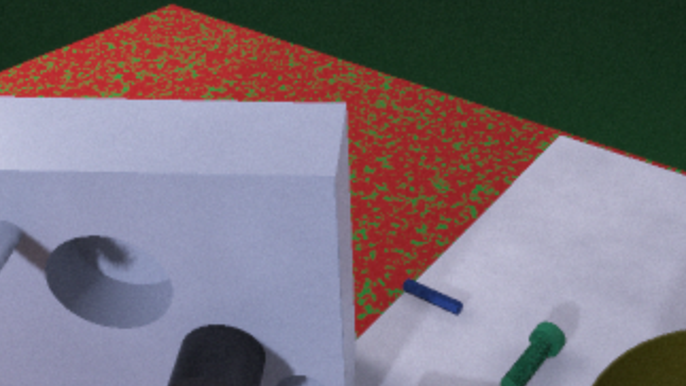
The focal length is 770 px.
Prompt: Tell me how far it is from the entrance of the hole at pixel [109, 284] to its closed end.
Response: 1 inch

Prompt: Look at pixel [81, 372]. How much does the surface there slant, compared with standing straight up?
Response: 0 deg

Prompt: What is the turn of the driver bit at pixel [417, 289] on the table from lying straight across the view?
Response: 37 deg

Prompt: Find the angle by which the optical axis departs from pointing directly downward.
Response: 55 deg

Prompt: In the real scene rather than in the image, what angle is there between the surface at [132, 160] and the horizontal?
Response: 0 deg

